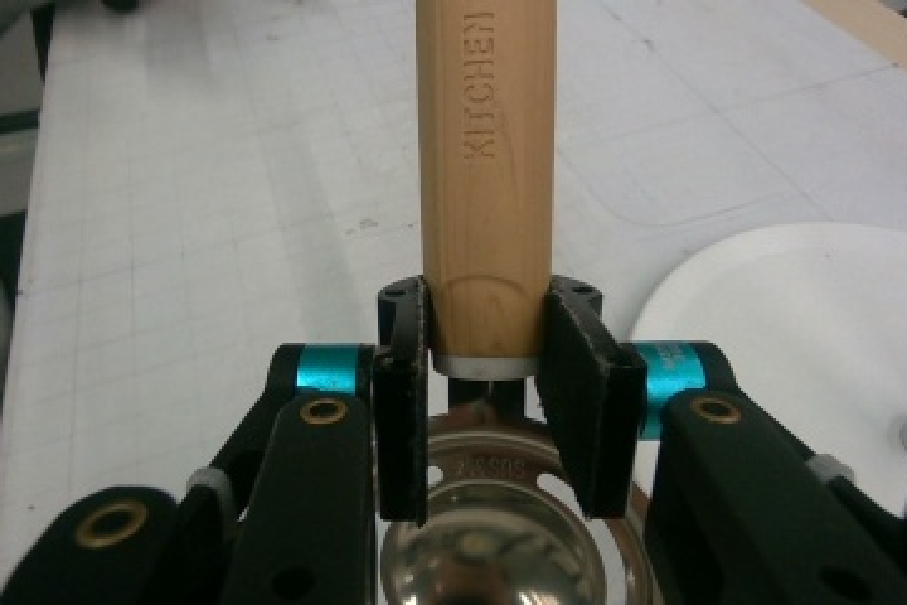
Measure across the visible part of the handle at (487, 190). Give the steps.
Physical size ≈ 2.3 cm
Edge pixels: (422, 190), (550, 190)
Apparent size = 550 − 422 = 128 px
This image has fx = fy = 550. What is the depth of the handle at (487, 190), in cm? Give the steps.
Depth = focal length × physical size / apparent size = 550 × 2.3 / 128 = 9.9 cm
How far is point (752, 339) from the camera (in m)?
0.213
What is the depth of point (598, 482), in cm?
7.6
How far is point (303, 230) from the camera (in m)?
0.264
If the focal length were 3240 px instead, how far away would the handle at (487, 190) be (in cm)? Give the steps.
Depth = focal length × physical size / apparent size = 3240 × 2.3 / 128 = 58.2 cm
